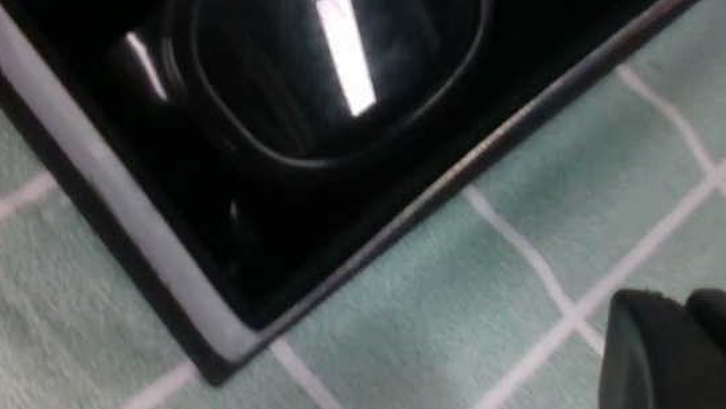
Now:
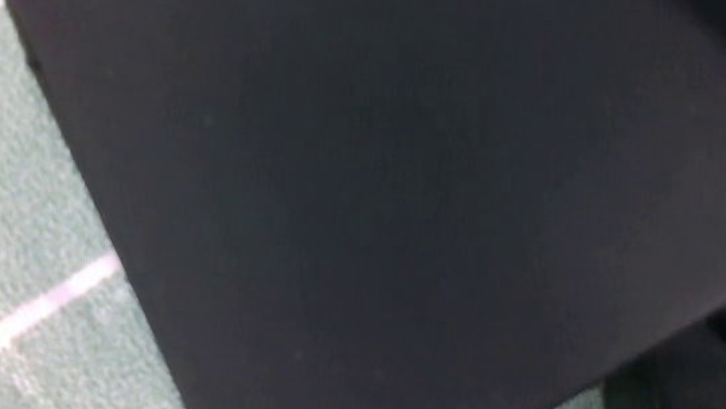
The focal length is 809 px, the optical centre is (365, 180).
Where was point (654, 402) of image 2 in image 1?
on the gripper
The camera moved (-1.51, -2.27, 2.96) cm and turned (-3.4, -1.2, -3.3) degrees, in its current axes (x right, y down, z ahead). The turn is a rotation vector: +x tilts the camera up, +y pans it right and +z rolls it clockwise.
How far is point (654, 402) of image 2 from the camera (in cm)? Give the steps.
Same point in image 1: it moves with the camera, so can't triangulate
Estimated depth: about 7.9 cm
